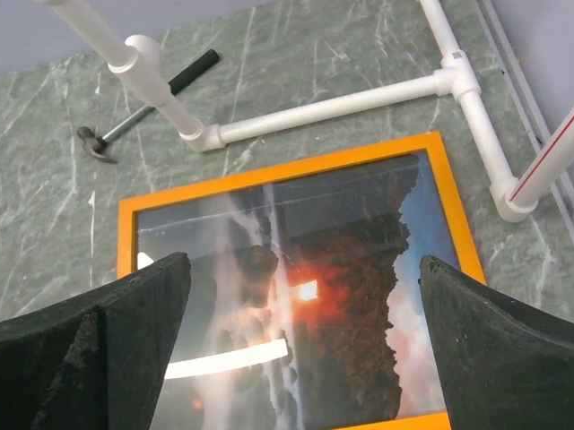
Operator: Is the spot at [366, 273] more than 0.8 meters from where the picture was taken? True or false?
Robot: false
